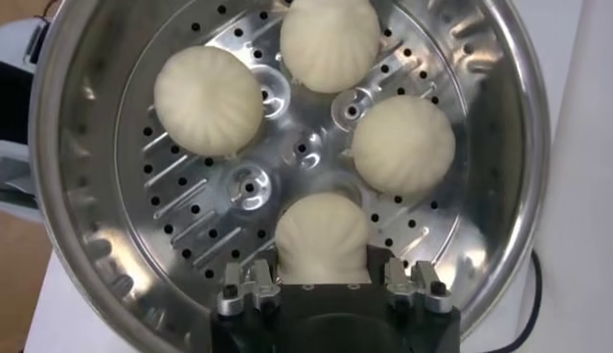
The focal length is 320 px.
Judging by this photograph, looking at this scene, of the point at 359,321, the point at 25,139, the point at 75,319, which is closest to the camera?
the point at 359,321

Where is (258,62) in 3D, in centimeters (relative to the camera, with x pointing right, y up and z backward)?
(-4.0, 9.4, -24.7)

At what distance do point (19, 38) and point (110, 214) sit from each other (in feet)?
3.231

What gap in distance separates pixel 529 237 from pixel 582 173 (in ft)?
0.991

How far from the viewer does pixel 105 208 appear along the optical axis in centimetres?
21.2

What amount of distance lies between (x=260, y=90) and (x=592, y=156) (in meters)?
0.418

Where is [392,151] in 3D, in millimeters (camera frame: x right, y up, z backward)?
(55, 21, -210)

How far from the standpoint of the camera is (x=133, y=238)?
22.9 centimetres

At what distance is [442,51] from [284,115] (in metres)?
0.133

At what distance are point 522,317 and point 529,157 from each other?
327 mm

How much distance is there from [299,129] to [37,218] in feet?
3.137

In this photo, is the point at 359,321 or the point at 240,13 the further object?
the point at 240,13

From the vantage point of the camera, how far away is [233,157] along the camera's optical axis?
24.4 cm

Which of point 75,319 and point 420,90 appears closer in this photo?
point 420,90

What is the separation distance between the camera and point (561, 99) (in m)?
0.425

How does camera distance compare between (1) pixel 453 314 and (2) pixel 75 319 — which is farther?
(2) pixel 75 319

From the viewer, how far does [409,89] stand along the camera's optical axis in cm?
25.2

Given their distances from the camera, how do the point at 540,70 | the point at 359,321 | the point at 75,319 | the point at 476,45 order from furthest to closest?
1. the point at 75,319
2. the point at 476,45
3. the point at 540,70
4. the point at 359,321

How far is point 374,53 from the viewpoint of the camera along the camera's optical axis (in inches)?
8.73

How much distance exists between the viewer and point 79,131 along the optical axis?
193 millimetres

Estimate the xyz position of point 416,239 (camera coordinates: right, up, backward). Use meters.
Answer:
(0.086, -0.046, -0.253)

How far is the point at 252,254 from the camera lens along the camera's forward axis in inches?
9.67

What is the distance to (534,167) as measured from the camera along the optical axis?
0.188m
